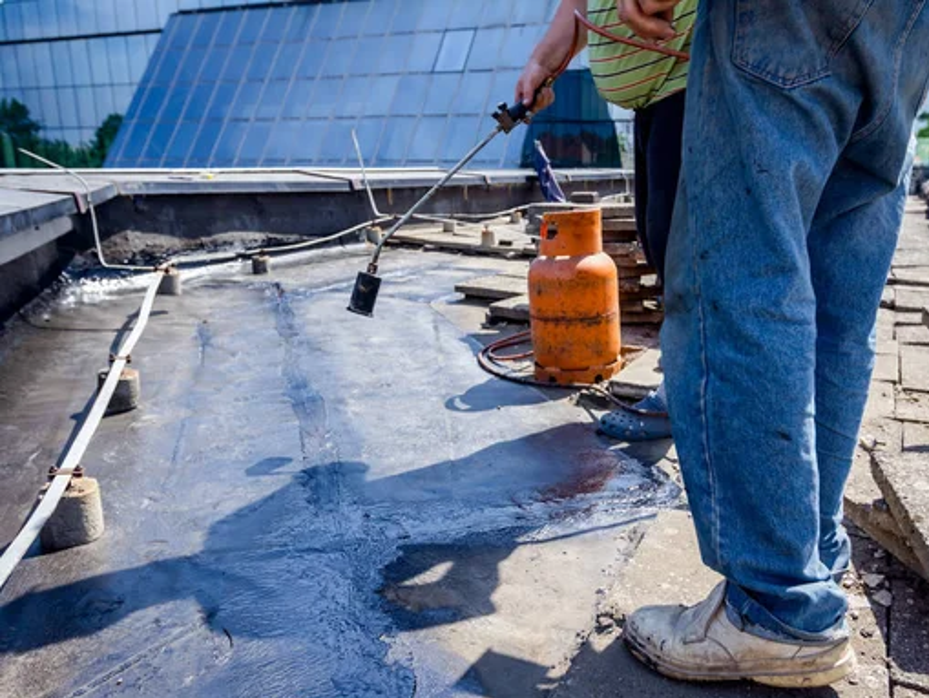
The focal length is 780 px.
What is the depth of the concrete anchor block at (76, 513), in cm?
204.9
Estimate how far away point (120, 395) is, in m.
3.143
